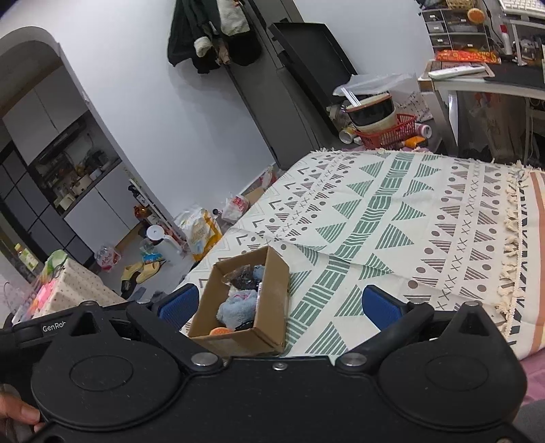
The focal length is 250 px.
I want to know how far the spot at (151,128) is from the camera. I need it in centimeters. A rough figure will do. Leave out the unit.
133

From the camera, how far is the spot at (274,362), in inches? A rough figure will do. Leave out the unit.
2

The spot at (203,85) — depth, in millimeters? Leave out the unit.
1470

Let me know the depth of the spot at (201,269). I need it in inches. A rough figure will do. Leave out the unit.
28

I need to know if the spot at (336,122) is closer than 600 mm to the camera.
Nope.

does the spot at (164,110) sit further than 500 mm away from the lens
Yep.

